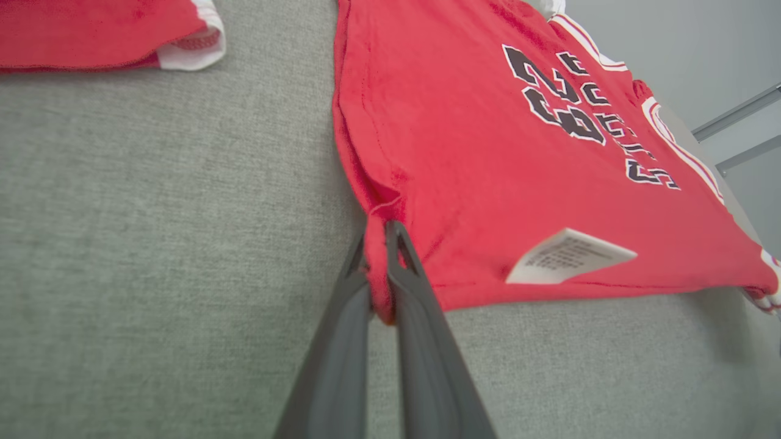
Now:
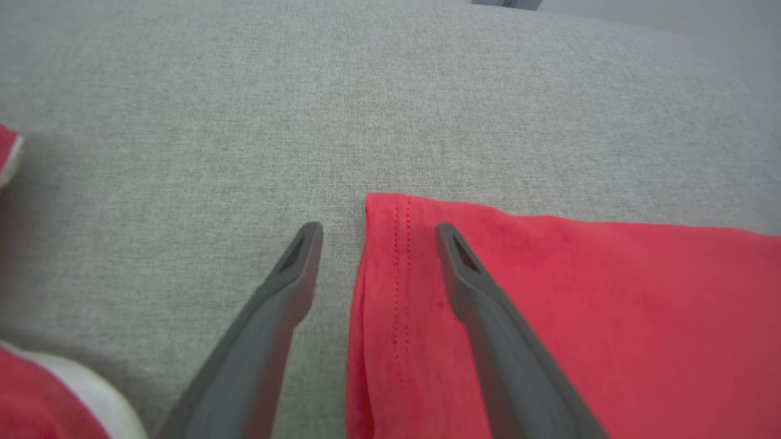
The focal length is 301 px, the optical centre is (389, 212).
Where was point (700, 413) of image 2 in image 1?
[521, 107]
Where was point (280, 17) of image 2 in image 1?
out of view
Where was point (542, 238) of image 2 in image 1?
[439, 20]
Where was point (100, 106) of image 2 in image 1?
out of view
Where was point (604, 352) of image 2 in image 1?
[470, 69]
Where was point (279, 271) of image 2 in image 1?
on the gripper
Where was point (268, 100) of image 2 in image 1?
out of view
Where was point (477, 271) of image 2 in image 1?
on the gripper
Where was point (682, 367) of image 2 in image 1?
[511, 90]
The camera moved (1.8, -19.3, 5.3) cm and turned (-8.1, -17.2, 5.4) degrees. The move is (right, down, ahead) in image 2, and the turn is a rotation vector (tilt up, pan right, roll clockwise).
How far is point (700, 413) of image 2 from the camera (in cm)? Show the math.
Same point in image 1: (521, 107)
Lens distortion: too large to triangulate
Depth by eye ≈ 11.0 cm
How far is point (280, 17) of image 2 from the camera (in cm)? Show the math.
Same point in image 1: out of view, so can't triangulate
Depth by eye ≈ 18.1 cm
